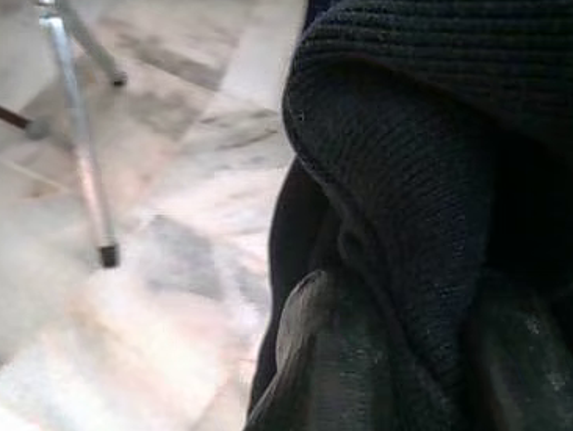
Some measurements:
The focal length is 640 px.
- How far off is the surface at <417, 32> from the surface at <515, 414>? Report lengths in cm. Format: JSON
- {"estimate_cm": 4.0}
- Does the surface at <168, 224> or the surface at <154, 412> sit farther from the camera? Format: JSON
- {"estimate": "surface at <168, 224>"}
- Between the surface at <417, 32> and the surface at <83, 127>, which is nearer the lens? Format: JSON
- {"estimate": "surface at <417, 32>"}
- Find out if the surface at <515, 414> is farther than 12 cm from the camera
Format: JSON
- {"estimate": false}
